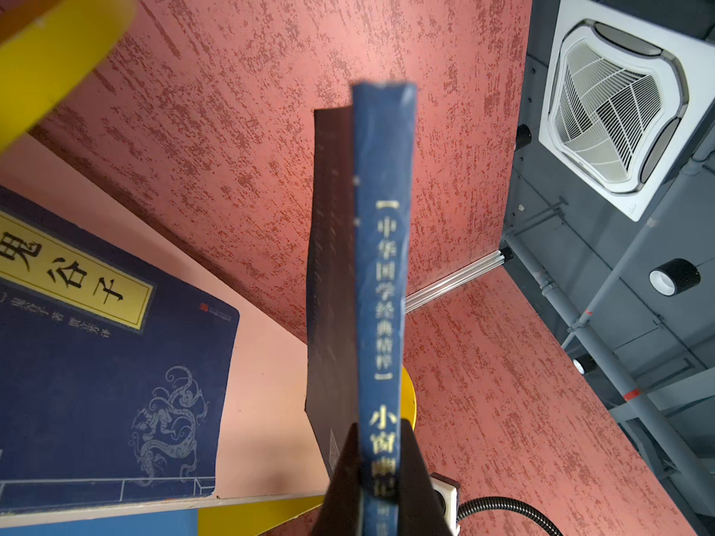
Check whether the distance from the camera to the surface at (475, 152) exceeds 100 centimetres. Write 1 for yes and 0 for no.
0
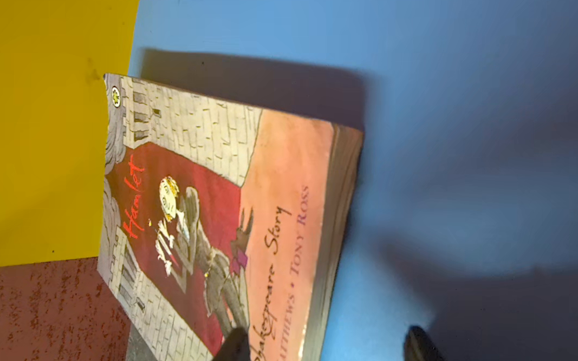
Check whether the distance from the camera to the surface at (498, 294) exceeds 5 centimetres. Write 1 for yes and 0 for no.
1
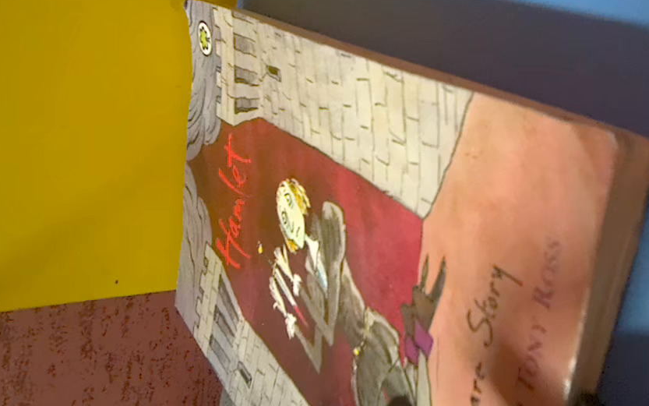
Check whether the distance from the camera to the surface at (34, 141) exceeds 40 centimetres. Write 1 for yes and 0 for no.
0
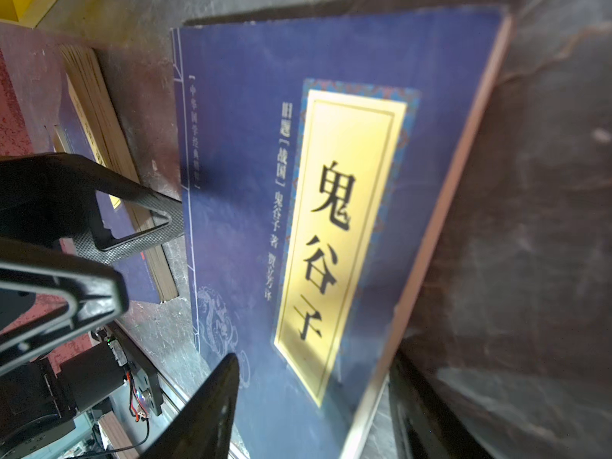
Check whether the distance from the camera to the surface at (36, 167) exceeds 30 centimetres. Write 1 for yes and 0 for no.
0
